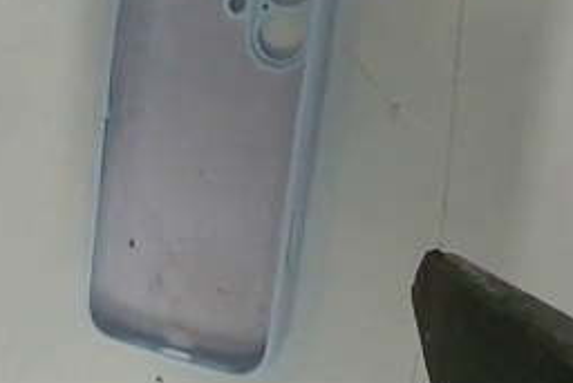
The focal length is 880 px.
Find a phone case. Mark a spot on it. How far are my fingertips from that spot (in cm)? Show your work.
Where the fingertips would meet: pixel (166, 271), depth ≈ 14.9 cm
Phone case: pixel (224, 7), depth ≈ 29.8 cm
Ahead = object depth − fingertip depth = 29.8 − 14.9 = 14.9 cm
Right of the fingertips ≈ 1.9 cm
Down from the fingertips ≈ -7.3 cm
Total distance = √(ahead² + right² + down²) = √(14.9² + 1.9² + (-7.3)²) = 16.7 cm
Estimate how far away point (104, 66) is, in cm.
32.1
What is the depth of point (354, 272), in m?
0.29
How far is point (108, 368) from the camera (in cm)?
33.4
